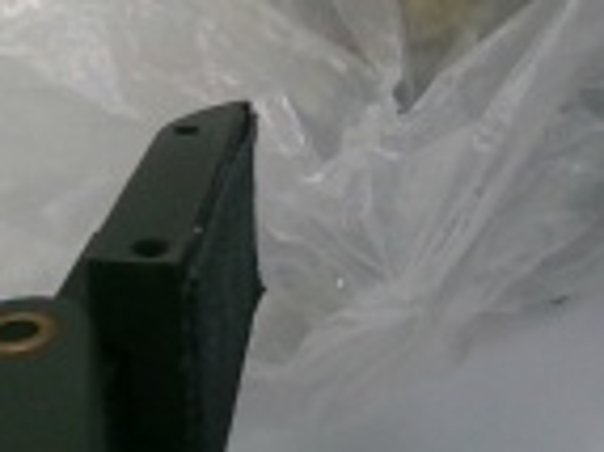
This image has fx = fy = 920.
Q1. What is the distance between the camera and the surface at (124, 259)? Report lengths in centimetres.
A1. 7.4 centimetres

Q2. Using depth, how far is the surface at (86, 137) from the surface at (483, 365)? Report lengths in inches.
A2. 3.1 inches

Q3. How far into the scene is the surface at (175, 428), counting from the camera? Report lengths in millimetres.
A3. 78 millimetres

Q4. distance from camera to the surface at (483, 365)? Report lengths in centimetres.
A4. 14.9 centimetres

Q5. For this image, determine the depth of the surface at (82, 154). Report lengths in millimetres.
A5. 162 millimetres

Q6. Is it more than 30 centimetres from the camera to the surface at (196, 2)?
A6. No

